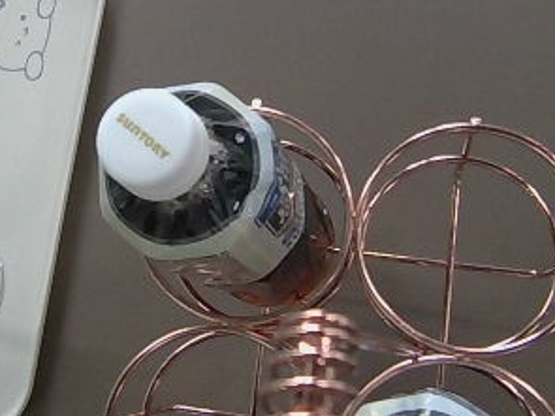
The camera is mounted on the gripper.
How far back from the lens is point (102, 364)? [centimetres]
50.4 centimetres
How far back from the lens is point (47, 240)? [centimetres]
51.6 centimetres
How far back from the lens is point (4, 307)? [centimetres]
51.2 centimetres
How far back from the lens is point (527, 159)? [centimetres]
50.4 centimetres
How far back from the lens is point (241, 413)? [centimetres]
49.3 centimetres
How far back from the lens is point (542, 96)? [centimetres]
50.8 centimetres
